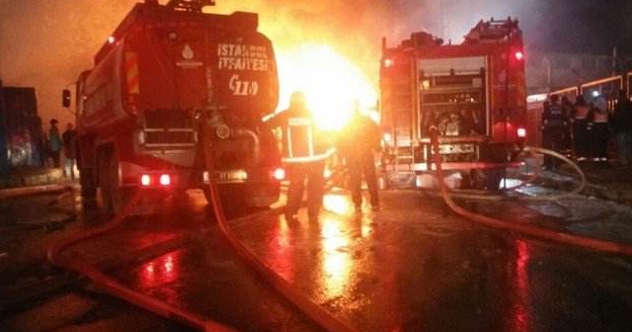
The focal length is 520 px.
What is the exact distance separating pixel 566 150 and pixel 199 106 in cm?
973

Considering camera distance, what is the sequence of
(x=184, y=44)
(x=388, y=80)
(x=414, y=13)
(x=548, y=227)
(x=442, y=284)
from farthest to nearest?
(x=414, y=13), (x=388, y=80), (x=184, y=44), (x=548, y=227), (x=442, y=284)

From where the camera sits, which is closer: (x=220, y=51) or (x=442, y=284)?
(x=442, y=284)

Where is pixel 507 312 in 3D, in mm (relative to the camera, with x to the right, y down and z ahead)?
(1238, 944, 3326)

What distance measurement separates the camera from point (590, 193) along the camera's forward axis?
8702 millimetres

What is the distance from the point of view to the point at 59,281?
4125 mm

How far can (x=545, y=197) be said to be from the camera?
26.2ft

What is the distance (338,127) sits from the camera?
750 cm

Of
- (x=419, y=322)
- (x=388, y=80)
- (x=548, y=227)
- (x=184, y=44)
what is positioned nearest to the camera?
(x=419, y=322)

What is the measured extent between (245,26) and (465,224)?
167 inches

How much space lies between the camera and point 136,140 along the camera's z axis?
6848 mm

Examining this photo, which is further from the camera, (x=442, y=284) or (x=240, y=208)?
(x=240, y=208)

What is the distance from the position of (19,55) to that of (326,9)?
1166 centimetres

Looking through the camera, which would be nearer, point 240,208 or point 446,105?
point 240,208

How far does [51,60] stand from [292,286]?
1792cm

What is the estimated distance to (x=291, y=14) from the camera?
1995 cm

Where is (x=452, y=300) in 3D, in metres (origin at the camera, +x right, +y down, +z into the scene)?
(0.95, 0.93, 3.58)

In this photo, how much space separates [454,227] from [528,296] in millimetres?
2568

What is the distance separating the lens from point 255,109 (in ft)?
25.2

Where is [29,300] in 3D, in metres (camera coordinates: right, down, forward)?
(-2.13, 1.00, 3.84)

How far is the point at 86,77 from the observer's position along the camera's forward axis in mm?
10016

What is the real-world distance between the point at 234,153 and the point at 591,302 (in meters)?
4.98

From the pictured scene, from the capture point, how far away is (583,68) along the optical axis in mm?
26832
